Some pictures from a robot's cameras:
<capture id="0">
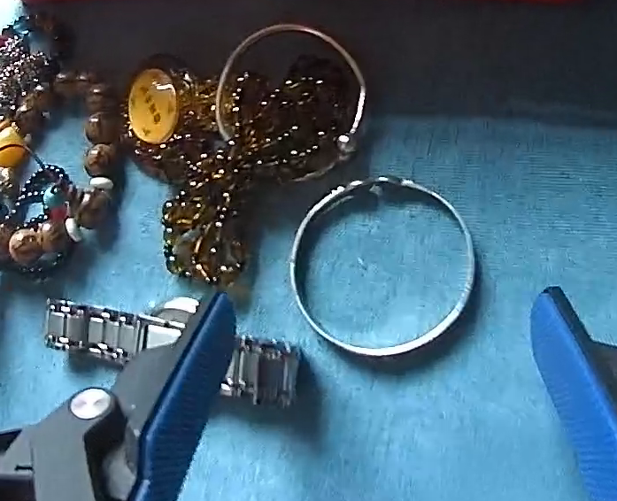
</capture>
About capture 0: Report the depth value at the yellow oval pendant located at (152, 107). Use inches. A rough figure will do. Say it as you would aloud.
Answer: seven inches
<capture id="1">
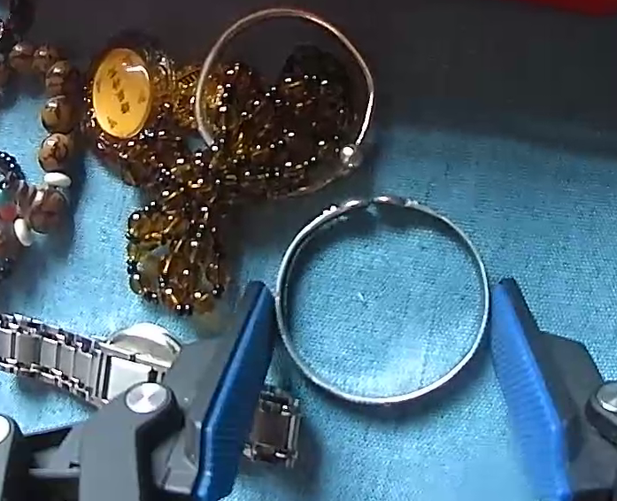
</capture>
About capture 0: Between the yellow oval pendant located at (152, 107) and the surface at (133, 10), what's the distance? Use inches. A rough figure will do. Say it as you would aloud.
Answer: two inches
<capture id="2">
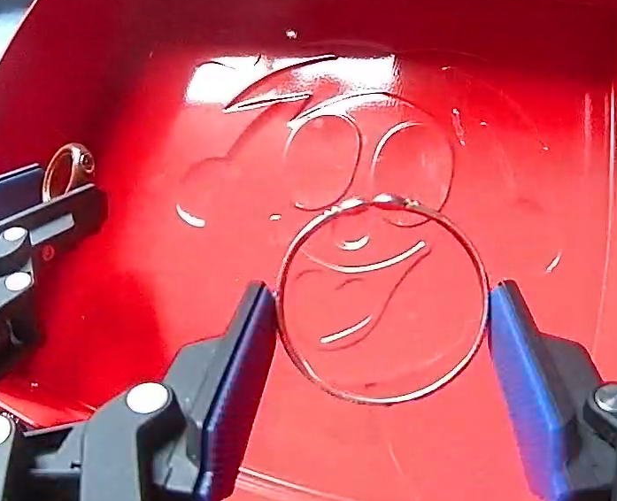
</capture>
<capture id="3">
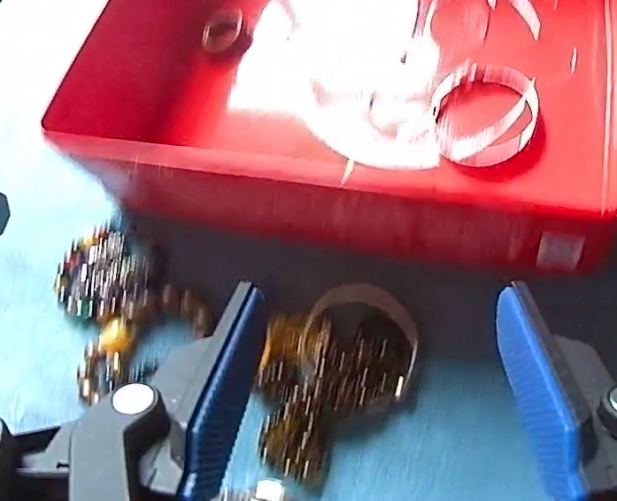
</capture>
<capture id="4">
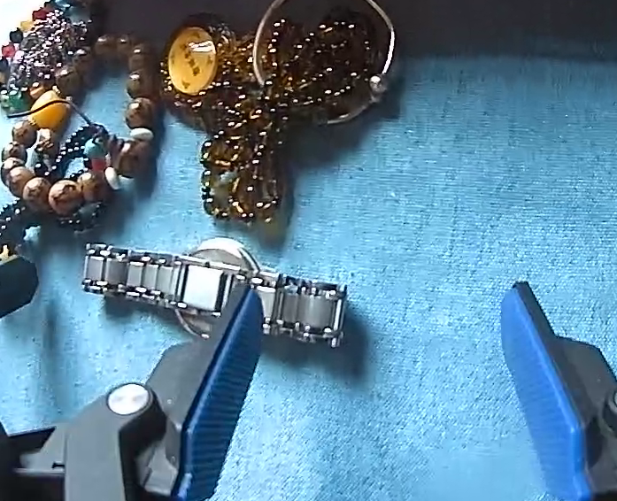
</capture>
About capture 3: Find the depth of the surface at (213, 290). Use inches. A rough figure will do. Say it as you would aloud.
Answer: ten inches
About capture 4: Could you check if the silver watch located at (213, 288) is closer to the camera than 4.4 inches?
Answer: no
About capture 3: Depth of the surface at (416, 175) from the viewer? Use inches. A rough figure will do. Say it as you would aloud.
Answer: nine inches
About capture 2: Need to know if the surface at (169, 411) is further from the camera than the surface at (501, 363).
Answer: no
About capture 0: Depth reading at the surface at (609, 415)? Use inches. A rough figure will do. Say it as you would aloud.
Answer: three inches
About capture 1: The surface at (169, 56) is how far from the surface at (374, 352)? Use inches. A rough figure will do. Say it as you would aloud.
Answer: four inches
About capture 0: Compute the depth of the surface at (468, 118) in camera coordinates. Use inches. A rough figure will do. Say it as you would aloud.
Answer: six inches
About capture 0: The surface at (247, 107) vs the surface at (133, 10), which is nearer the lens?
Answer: the surface at (247, 107)
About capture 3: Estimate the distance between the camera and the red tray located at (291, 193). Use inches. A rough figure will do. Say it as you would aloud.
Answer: seven inches
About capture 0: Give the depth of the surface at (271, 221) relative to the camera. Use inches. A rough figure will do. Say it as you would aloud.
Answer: six inches
